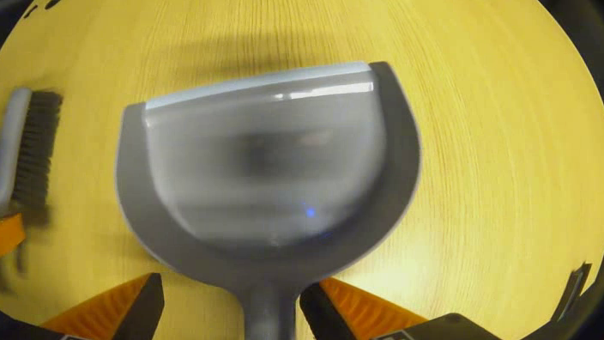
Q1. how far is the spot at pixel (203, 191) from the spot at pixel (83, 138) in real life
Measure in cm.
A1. Roughly 14.8 centimetres in a straight line.

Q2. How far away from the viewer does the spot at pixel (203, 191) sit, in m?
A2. 0.191 metres or so.

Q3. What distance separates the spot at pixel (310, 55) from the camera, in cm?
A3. 22.5 centimetres or so.

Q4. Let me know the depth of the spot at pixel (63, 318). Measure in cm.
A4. 6.4 centimetres, roughly.

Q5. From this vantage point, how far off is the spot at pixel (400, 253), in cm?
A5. 19.1 centimetres, roughly.

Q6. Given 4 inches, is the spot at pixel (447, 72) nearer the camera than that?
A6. Nope

